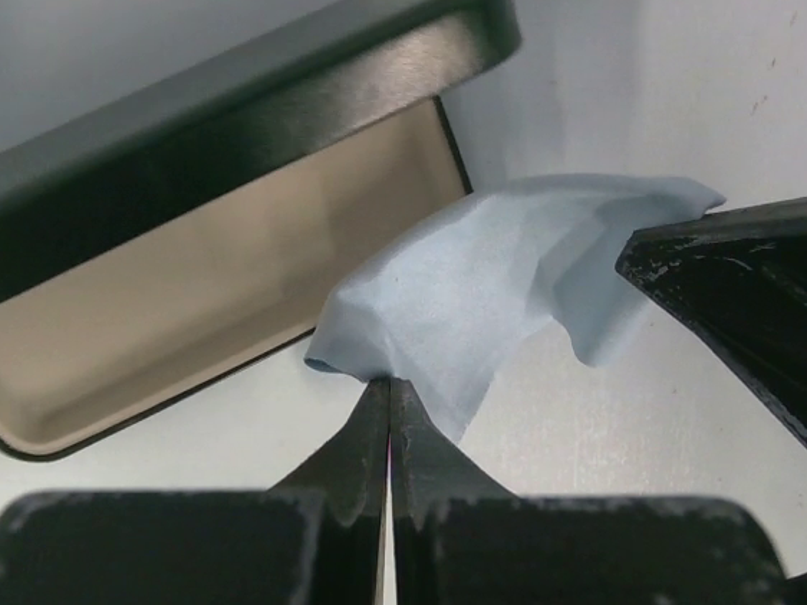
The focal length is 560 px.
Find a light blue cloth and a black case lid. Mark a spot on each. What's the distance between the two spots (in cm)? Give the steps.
Light blue cloth: pixel (434, 312), depth ≈ 16.0 cm
Black case lid: pixel (89, 186), depth ≈ 8.5 cm
Offset in the image plane ≈ 6.1 cm
Depth offset = 16.0 − 8.5 = 7.5 cm
Total distance = √(offset in the image plane² + depth offset²) = √(6.1² + 7.5²) = 9.7 cm
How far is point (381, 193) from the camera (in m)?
0.181
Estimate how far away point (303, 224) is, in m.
0.179
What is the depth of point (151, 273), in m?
0.172
